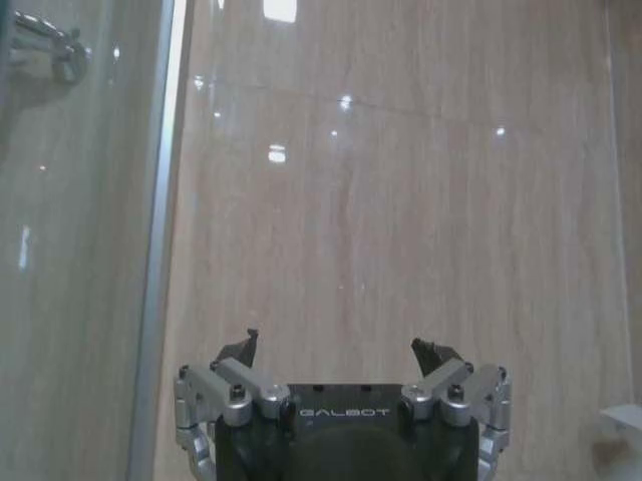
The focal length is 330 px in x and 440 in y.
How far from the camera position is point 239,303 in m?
0.651

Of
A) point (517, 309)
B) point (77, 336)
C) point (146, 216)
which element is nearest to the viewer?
point (77, 336)

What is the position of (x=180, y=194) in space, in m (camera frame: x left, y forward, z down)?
(0.292, 0.668, -0.078)

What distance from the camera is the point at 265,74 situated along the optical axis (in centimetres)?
73.0

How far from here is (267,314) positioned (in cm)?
65.6

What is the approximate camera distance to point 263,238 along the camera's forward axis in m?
0.680

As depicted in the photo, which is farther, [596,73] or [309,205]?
[596,73]

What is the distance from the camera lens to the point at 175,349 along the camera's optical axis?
2.027 ft

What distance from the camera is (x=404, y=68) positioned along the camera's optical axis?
2.544 ft

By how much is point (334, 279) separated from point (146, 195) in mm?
386

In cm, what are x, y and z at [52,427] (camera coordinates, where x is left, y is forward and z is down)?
(40.3, 48.6, 20.4)

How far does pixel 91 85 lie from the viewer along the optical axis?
2.104 feet

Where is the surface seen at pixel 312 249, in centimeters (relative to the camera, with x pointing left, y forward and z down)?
(2.1, 69.3, 0.5)

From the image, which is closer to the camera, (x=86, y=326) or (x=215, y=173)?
(x=86, y=326)

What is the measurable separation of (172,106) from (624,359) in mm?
1095

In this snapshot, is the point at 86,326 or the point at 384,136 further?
the point at 384,136

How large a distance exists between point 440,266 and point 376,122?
0.286m

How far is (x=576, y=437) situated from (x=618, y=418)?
83mm

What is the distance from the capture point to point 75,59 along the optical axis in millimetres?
644

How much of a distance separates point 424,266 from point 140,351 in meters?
0.582

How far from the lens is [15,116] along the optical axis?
61.8 cm

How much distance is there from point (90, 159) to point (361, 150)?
1.787ft

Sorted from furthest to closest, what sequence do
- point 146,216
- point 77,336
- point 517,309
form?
point 517,309, point 146,216, point 77,336
